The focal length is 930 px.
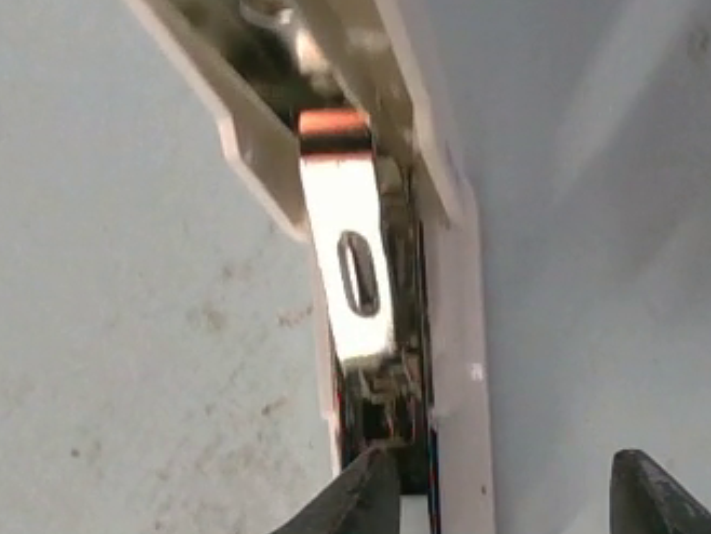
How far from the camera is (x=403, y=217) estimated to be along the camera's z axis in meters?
0.142

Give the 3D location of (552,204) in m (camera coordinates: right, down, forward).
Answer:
(0.036, -0.011, 0.169)

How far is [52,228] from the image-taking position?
19.2 centimetres

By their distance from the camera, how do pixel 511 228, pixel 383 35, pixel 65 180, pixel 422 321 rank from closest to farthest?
pixel 383 35 → pixel 422 321 → pixel 511 228 → pixel 65 180

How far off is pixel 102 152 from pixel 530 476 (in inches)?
4.01

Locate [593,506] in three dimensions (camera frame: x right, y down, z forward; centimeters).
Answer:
(4.5, 4.5, 16.9)

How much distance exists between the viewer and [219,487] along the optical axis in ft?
0.611

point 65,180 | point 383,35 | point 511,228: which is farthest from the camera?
point 65,180

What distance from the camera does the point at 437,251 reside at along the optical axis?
16.0 cm

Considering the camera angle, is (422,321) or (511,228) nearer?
(422,321)

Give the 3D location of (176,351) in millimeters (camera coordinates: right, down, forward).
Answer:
(-34, 17, 187)

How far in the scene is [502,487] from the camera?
0.567 feet

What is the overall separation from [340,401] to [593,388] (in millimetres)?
49

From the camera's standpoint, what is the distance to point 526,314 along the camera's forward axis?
0.559 feet

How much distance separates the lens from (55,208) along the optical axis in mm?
192

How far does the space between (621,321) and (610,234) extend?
0.052ft

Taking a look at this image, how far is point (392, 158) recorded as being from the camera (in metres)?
0.130

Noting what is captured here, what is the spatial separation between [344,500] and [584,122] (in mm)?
85

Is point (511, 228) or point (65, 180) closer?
point (511, 228)

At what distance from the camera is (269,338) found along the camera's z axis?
183 mm

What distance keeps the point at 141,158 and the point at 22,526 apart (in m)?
0.078

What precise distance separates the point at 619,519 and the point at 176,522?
0.096 metres

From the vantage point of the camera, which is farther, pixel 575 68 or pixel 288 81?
pixel 575 68
